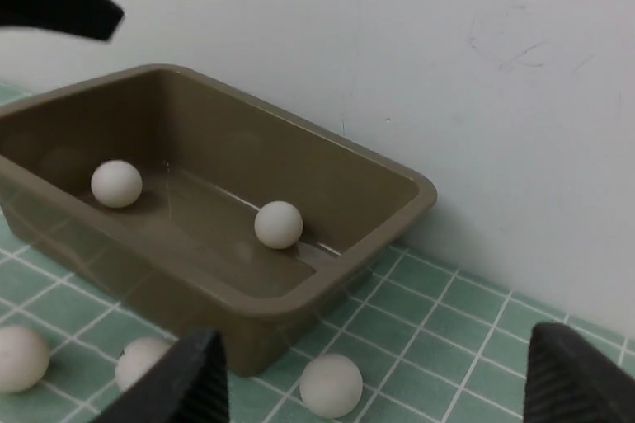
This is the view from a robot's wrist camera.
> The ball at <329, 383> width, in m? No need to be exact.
0.03 m.
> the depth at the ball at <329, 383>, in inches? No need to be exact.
16 in.
